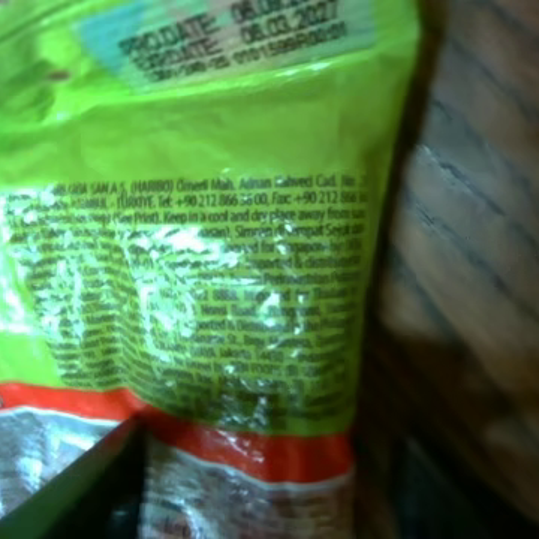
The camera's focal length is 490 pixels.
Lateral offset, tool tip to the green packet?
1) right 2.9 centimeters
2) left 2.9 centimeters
2
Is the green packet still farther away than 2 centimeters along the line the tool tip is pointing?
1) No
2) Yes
1
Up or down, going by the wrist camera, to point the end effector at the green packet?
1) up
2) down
1
